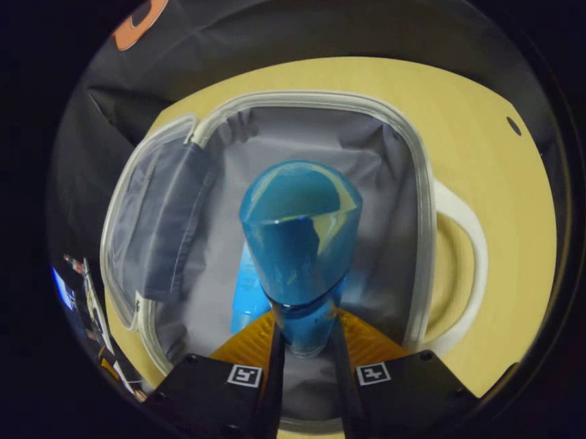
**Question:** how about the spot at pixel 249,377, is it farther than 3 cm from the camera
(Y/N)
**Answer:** Y

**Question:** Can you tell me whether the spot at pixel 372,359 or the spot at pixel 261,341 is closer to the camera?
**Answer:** spot at pixel 372,359

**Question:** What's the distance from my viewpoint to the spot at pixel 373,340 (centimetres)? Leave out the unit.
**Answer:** 9.3

